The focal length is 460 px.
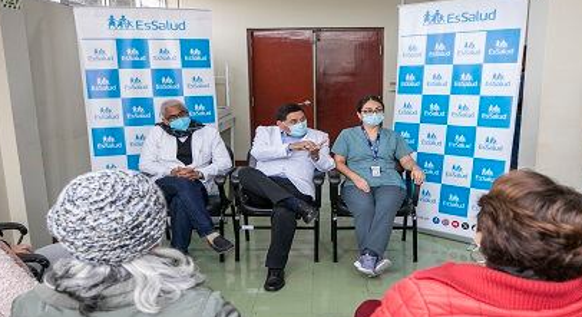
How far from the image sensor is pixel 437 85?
3.45m

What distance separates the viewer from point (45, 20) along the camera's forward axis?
141 inches

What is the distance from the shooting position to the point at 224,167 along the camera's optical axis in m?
3.38

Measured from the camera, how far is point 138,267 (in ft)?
3.03

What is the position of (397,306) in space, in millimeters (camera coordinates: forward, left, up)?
(939, -220, -303)

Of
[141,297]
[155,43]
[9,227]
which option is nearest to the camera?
[141,297]

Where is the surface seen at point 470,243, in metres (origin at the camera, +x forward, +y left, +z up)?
(3.50, -1.38, -0.65)

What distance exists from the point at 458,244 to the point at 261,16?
4.12 m

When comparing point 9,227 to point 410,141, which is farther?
point 410,141

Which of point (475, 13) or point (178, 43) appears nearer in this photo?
point (475, 13)

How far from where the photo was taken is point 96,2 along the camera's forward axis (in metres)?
4.65

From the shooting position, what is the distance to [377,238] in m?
2.95

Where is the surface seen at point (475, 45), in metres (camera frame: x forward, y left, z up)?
(3.23, -1.30, 0.80)

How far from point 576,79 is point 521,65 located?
37 centimetres

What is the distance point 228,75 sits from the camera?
20.9 ft

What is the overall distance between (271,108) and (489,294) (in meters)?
5.80

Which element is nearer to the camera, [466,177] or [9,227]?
[9,227]

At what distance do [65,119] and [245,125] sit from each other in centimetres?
293

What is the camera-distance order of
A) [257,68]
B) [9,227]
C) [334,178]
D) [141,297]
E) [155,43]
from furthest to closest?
[257,68] → [155,43] → [334,178] → [9,227] → [141,297]

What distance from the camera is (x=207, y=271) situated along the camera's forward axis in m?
3.11

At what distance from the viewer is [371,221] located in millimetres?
3043

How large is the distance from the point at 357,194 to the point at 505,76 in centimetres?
129

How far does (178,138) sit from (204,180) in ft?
1.24
